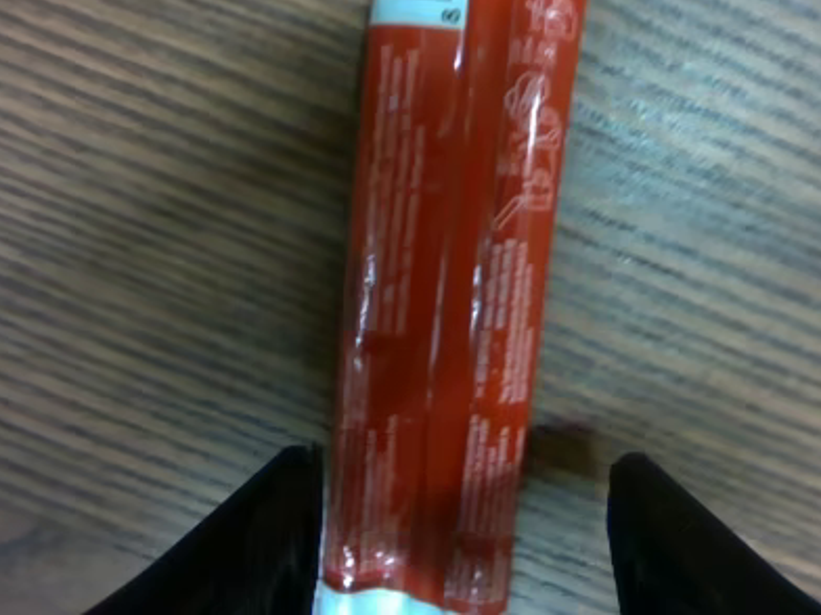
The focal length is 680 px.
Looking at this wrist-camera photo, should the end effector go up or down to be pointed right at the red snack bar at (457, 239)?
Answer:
up
